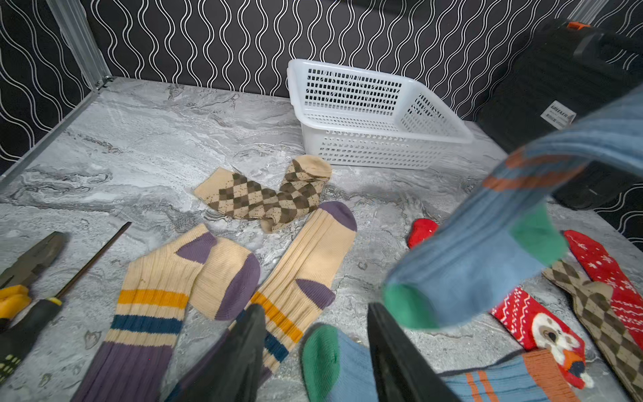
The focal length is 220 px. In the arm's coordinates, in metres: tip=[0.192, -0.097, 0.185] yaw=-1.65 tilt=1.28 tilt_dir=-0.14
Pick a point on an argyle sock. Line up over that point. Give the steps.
Argyle sock: pixel (233, 194)
Where the gripper would land: (276, 387)
Offset right in the picture: about -0.098 m
Offset up in the picture: about 0.219 m
Picture right, in the arm's axes = (cos(yaw), sin(yaw)) = (cos(-1.65), sin(-1.65)) = (-0.079, -0.997)
Picture up, in the arm's axes = (-sin(yaw), cos(yaw)) = (0.997, -0.079)
Move = offset right * picture right + offset up * picture up = -0.098 * (-0.079, -0.997) + 0.219 * (0.997, -0.079) = (0.226, 0.080) m
Goal = tip + move = (0.192, -0.097) + (0.226, 0.080) = (0.418, -0.017) m
Distance to move = sqrt(0.226^2 + 0.080^2) = 0.240 m
Lined up already (within 0.02 m)? 0.240 >= 0.02, so no
